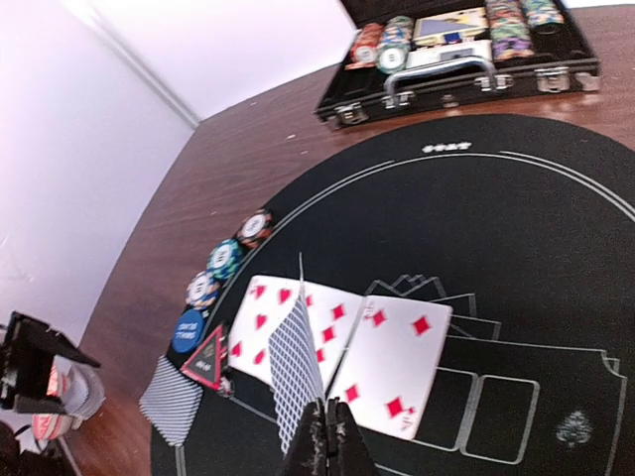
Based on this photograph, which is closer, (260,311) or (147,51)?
(260,311)

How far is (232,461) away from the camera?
20.7 cm

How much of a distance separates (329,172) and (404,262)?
0.141 metres

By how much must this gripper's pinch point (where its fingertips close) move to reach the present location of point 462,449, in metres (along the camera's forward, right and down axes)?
(0.051, 0.073, 0.059)

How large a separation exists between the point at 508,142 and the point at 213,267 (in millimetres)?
296

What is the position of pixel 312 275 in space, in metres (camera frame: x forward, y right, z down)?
(0.271, -0.009, 0.032)

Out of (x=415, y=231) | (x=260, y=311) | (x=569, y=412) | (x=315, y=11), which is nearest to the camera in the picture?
(x=569, y=412)

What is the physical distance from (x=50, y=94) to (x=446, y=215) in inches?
28.70

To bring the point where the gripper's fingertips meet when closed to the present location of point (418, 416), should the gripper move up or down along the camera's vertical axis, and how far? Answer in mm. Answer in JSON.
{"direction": "down", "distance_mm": 47}

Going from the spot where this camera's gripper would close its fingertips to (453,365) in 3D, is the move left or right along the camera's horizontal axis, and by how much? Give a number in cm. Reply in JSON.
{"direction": "right", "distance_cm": 7.4}

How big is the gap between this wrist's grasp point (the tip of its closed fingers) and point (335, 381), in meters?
0.122

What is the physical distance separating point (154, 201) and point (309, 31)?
42.0 centimetres

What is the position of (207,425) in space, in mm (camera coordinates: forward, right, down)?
(239, -96, 158)

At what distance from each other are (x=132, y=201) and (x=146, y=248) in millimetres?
210

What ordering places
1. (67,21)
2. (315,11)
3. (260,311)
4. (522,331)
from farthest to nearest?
(67,21) > (315,11) > (260,311) > (522,331)

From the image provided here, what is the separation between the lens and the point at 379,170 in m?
0.297

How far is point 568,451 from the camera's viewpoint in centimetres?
11.2

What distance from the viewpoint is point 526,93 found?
0.245 m

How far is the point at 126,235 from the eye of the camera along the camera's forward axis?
0.627 m

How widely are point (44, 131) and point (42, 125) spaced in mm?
13

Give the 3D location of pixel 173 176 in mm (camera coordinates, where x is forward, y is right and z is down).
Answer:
(606, -291, -116)

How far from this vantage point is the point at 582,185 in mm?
181

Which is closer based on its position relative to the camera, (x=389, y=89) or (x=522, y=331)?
(x=522, y=331)

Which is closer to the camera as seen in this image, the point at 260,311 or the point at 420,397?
the point at 420,397

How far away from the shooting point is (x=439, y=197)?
0.245 metres

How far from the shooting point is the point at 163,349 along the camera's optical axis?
0.330 meters

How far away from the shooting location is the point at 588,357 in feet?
0.430
